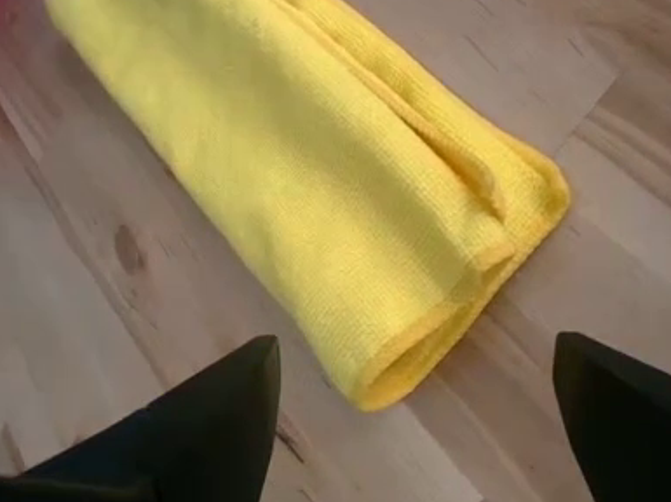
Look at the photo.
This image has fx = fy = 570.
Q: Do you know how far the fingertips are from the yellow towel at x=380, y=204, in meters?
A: About 0.083 m.
